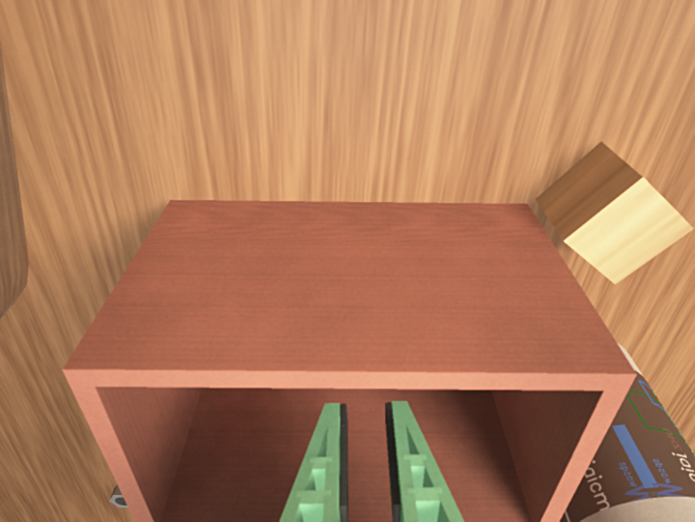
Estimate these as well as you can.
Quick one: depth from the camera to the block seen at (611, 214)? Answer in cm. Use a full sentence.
Judging by eye, the block seen at (611, 214) is 13.4 centimetres from the camera.

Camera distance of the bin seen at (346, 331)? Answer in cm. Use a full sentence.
The camera depth at the bin seen at (346, 331) is 10.9 centimetres.

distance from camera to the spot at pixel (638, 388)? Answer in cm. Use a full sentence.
The camera sees the spot at pixel (638, 388) at a depth of 17.5 centimetres.

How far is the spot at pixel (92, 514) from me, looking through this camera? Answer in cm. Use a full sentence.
The camera is separated from the spot at pixel (92, 514) by 27.7 centimetres.

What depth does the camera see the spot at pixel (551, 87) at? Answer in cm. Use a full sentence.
The depth of the spot at pixel (551, 87) is 13.9 centimetres.

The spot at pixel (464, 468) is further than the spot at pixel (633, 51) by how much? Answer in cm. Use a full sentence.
The spot at pixel (464, 468) is farther from the camera than the spot at pixel (633, 51) by 2.2 centimetres.

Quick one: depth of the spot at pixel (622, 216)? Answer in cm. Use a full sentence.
The depth of the spot at pixel (622, 216) is 13.4 centimetres.

